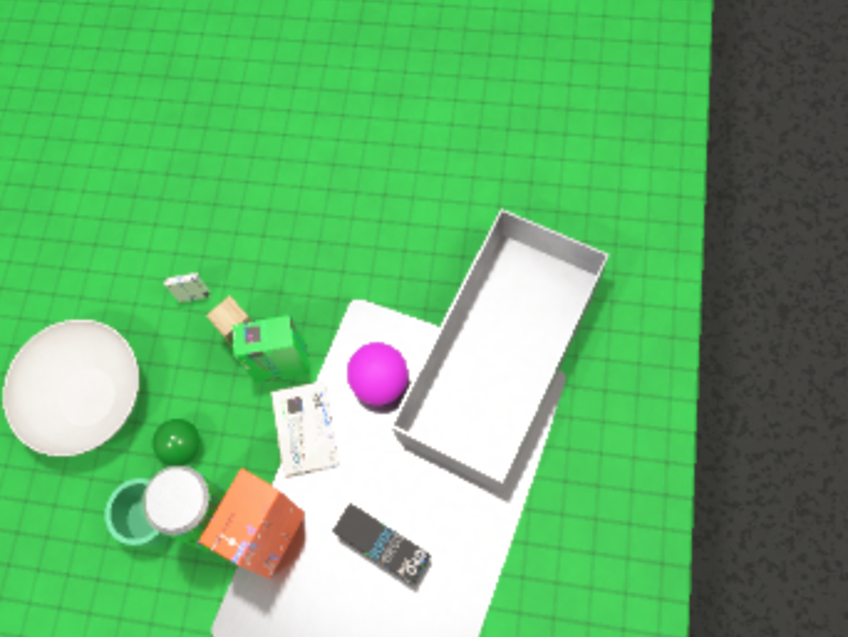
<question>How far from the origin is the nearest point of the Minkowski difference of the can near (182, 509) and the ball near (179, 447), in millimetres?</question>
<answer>27 mm</answer>
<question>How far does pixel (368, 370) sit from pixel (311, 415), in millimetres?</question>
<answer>78 mm</answer>
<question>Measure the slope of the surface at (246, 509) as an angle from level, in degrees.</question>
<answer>0°</answer>
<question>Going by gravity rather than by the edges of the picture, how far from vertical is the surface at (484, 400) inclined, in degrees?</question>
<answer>90°</answer>
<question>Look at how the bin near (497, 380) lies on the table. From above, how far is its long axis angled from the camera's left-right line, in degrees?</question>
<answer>63°</answer>
